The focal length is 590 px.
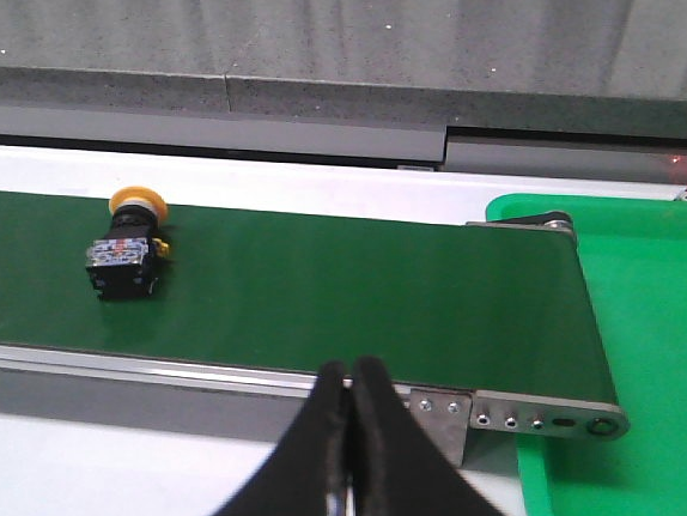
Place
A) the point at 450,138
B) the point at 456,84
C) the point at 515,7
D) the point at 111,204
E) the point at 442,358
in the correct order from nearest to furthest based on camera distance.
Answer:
the point at 442,358, the point at 111,204, the point at 456,84, the point at 450,138, the point at 515,7

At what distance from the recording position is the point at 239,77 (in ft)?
1.881

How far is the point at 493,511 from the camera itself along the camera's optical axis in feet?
0.221

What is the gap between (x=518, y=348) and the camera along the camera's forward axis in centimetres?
34.3

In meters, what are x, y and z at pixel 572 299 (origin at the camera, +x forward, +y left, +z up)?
(0.373, -0.145, -0.026)

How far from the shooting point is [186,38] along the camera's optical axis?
25.68 inches

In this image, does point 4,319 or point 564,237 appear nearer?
point 4,319

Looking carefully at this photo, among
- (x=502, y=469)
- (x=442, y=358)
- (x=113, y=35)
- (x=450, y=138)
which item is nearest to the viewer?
(x=442, y=358)

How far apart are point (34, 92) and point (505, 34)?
0.511 meters

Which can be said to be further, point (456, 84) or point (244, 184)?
point (244, 184)

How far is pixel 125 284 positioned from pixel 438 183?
1.127ft

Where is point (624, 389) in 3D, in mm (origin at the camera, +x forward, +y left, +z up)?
(401, -189, -89)

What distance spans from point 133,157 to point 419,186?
31.0cm

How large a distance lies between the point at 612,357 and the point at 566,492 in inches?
4.70

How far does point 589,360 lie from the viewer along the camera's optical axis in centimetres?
33.4

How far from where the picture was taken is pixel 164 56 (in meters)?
0.614

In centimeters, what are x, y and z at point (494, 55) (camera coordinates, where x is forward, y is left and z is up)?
(61.6, -15.9, 21.2)

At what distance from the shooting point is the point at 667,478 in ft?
1.151

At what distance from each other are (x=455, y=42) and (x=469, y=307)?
0.387 metres

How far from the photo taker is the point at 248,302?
37.6 cm

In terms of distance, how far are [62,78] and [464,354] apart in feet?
1.606

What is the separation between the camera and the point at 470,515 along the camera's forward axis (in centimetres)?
6.6

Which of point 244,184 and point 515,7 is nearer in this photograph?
point 244,184
